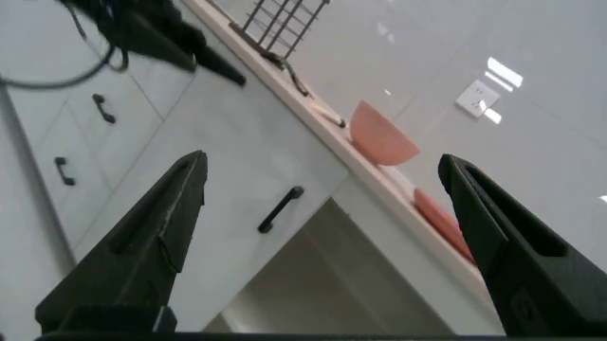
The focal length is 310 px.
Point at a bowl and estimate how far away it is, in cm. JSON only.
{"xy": [380, 141], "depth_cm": 51.8}
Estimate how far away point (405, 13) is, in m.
1.037
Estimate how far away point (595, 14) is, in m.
0.811
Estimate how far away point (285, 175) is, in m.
0.506
